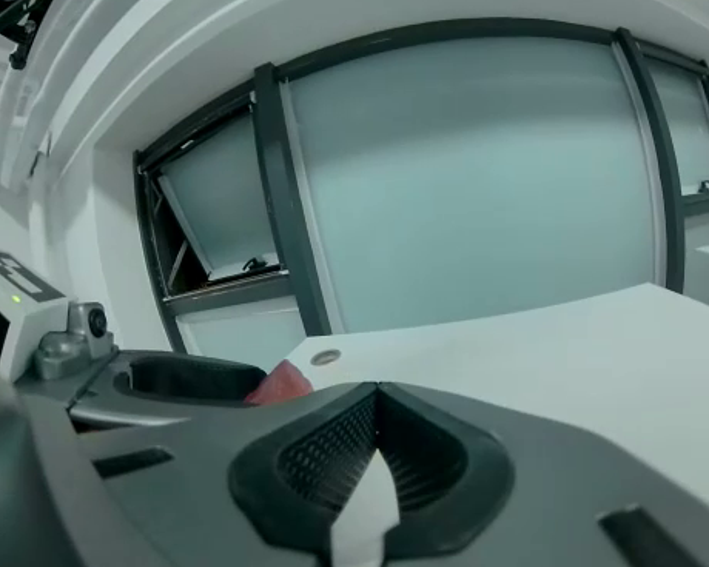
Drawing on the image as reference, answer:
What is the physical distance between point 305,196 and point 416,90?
1.927 ft

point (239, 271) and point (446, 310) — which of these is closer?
point (446, 310)

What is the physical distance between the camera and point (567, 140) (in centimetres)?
59.2

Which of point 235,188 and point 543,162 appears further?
point 235,188

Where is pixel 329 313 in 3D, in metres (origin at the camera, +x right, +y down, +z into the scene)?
(-0.103, 0.122, 0.938)

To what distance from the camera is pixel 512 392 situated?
269 mm

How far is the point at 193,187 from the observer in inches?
42.61

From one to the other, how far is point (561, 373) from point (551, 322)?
14.8 centimetres

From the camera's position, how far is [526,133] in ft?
2.08

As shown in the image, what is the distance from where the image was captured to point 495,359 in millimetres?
337

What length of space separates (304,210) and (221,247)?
707mm

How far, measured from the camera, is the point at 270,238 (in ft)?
3.76

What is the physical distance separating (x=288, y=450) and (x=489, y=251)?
895 mm

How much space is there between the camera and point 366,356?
0.46 m

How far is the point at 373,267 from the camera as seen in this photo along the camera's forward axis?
2.897 ft

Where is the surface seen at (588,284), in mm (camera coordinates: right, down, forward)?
(955, 15, 697)

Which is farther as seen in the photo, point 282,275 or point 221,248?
point 221,248
